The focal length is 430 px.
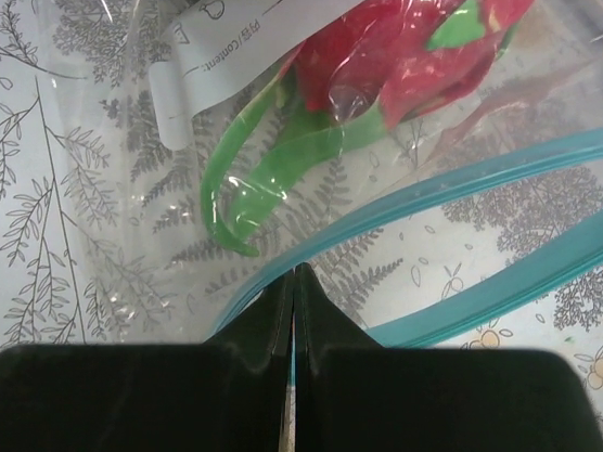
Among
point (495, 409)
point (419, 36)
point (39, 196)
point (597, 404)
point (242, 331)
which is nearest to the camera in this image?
point (495, 409)

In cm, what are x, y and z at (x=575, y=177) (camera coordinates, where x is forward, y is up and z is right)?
(21.8, 2.5, 14.1)

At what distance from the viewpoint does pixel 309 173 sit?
0.200m

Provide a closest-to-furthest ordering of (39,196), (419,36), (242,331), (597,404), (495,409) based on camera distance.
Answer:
1. (495,409)
2. (242,331)
3. (419,36)
4. (39,196)
5. (597,404)

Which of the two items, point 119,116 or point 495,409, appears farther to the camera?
point 119,116

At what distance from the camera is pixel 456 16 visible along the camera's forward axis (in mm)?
136

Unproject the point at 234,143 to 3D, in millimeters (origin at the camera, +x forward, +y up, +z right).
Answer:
(193, 38, -30)

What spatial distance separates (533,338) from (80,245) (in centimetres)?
21.9

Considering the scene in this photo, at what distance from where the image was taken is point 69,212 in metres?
0.191

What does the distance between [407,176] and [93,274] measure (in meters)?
0.152

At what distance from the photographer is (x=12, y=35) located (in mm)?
193

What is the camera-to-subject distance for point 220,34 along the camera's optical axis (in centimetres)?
14.3

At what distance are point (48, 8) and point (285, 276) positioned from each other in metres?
0.178

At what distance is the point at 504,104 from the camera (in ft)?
0.701

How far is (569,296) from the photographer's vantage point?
213 mm

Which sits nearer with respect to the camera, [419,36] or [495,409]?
[495,409]

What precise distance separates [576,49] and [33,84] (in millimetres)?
273

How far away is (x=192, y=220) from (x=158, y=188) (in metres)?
0.022

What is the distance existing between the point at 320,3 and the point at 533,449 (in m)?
0.135

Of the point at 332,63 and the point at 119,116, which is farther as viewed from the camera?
the point at 119,116

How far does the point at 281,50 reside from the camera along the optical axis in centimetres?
13.9

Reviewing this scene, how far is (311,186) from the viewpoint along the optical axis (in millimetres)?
200

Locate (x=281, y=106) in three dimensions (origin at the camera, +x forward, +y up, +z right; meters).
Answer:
(0.196, 0.055, -0.009)
